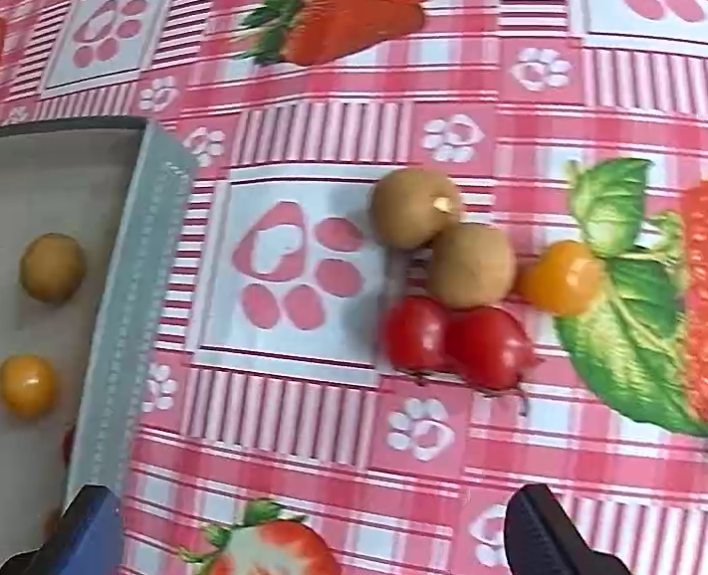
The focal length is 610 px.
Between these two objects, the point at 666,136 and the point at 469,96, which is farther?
the point at 469,96

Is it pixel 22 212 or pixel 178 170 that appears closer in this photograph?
pixel 178 170

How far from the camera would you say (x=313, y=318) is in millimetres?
197

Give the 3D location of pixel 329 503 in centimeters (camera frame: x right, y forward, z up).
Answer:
(-0.7, 18.0, -6.6)

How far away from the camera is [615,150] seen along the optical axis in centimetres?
18.0

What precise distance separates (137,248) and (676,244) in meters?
0.172

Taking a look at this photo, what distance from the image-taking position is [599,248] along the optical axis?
0.174m

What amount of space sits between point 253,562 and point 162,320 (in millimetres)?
92

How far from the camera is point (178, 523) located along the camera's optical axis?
19.3cm

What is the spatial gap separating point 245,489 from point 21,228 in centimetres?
16.0

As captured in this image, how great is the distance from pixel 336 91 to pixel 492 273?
9.5 centimetres

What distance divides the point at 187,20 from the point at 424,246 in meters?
0.165

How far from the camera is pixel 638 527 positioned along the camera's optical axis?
150mm

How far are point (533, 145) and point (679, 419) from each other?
95 mm

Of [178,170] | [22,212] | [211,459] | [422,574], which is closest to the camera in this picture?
[422,574]

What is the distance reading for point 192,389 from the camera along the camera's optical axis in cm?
20.5

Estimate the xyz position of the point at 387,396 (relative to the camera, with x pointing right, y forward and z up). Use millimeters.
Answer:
(10, 183, -33)

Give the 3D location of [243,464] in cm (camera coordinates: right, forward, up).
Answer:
(-3.6, 19.1, -5.7)

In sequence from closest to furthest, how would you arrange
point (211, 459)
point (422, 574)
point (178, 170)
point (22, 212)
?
point (422, 574), point (211, 459), point (178, 170), point (22, 212)

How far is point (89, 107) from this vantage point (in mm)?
261

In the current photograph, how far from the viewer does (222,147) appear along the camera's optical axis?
0.230m

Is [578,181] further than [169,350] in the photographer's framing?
No

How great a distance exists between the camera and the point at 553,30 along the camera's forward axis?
197 millimetres
